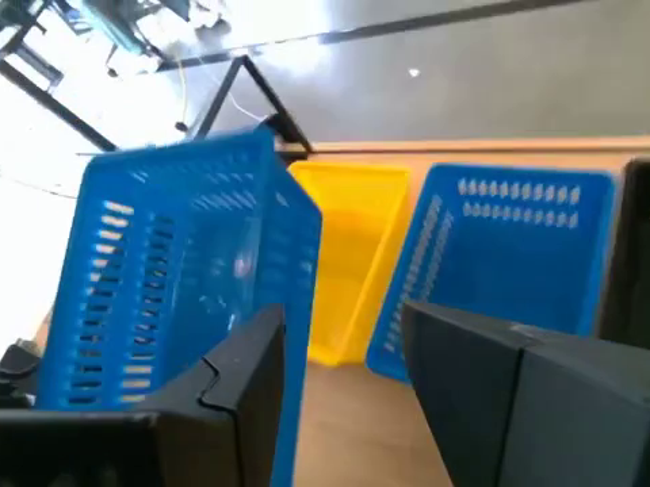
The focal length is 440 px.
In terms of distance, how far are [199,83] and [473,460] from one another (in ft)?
8.994

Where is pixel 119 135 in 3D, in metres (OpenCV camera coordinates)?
(-1.257, -0.660, 2.636)

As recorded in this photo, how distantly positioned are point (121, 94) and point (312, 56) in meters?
1.534

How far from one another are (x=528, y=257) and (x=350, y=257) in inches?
5.77

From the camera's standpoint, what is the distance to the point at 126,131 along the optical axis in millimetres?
2631

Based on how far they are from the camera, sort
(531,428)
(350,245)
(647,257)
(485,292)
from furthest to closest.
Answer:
1. (350,245)
2. (485,292)
3. (647,257)
4. (531,428)

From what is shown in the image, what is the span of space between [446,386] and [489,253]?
28.5 centimetres

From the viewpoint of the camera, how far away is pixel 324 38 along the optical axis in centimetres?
216.0

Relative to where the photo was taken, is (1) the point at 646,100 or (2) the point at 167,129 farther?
(2) the point at 167,129

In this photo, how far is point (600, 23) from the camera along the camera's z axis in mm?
1493

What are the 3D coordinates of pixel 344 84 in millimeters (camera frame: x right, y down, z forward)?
(84, -695, 1930)

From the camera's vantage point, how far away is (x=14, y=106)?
9.050 ft

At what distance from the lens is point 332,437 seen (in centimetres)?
36.5

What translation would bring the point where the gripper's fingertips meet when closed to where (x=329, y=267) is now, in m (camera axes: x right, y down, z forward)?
(-0.002, 0.003, 0.300)

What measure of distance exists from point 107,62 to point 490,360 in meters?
3.584

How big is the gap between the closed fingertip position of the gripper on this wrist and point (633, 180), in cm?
24.0

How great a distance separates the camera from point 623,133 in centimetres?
127.4

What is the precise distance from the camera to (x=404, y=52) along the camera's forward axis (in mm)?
1858

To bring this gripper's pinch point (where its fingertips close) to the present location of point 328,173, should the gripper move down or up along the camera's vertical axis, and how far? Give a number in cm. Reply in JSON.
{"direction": "up", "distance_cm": 8.4}

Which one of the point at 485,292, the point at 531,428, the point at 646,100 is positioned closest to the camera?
the point at 531,428

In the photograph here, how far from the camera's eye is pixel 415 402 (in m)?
0.351

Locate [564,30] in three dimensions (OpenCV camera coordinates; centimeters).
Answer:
(82.2, -73.6, 154.5)

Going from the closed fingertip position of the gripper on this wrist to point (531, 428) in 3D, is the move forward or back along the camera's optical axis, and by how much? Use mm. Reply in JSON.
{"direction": "back", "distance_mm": 53}

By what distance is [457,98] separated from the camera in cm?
161.3

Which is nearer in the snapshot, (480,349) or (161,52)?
(480,349)

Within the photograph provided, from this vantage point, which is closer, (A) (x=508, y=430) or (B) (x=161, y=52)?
(A) (x=508, y=430)

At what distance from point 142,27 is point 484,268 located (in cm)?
312.6
